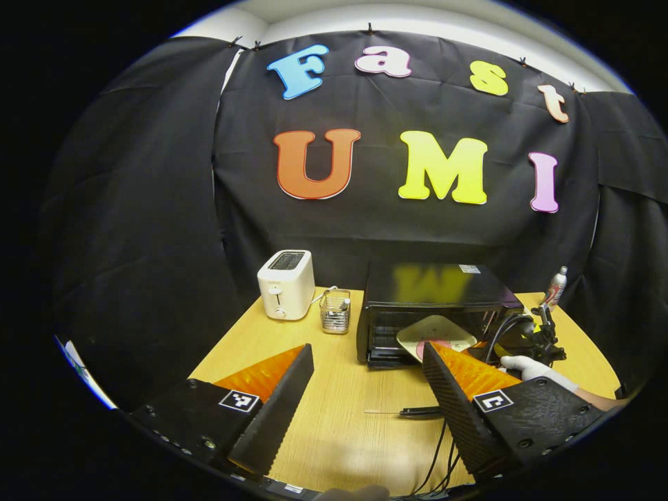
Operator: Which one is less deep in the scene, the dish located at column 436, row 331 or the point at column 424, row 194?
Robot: The dish located at column 436, row 331
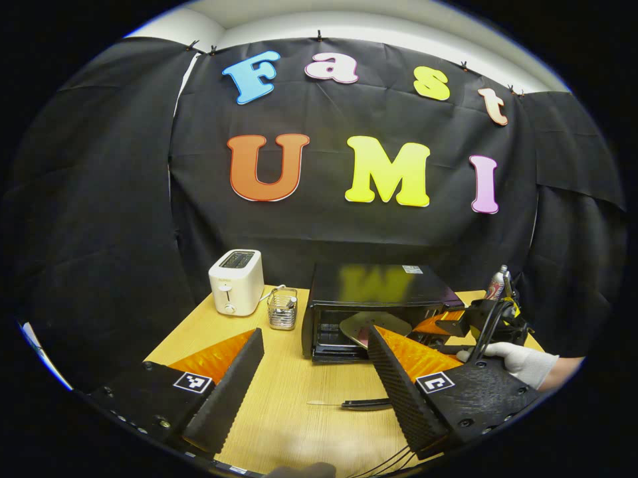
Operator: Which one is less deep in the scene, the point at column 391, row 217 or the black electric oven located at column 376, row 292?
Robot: The black electric oven located at column 376, row 292
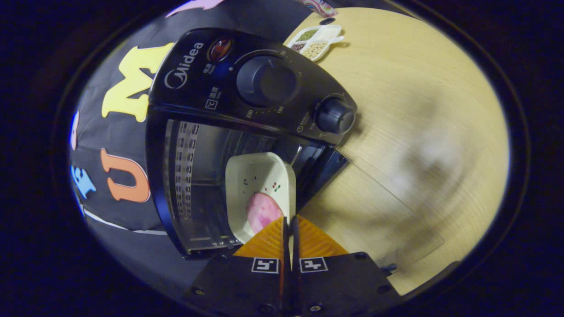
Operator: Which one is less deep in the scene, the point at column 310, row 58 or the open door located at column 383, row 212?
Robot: The open door located at column 383, row 212
